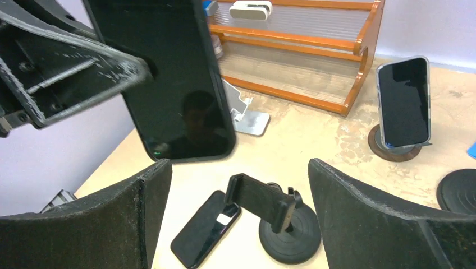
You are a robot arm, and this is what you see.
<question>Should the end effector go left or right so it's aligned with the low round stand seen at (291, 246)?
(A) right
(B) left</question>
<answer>(A) right</answer>
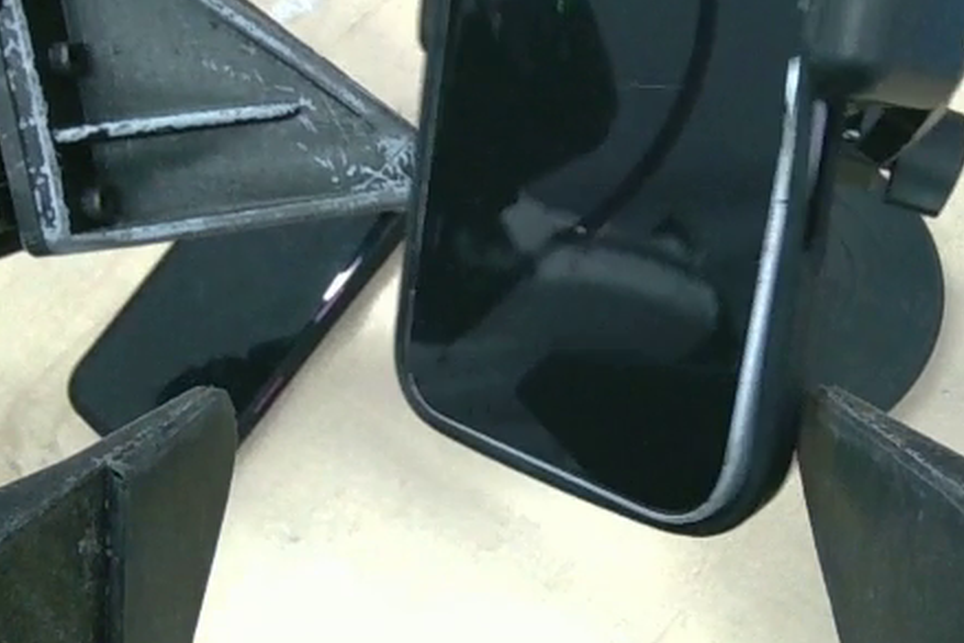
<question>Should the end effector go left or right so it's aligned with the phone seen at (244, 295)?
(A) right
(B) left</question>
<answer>(B) left</answer>
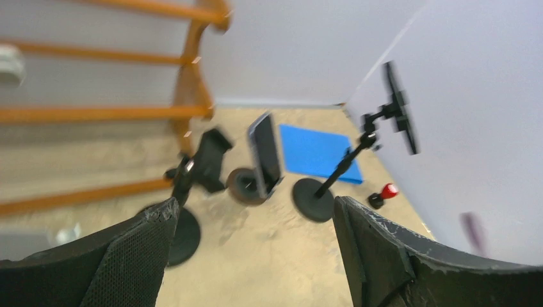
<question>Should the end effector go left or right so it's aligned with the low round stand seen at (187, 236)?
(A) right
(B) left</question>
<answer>(B) left</answer>
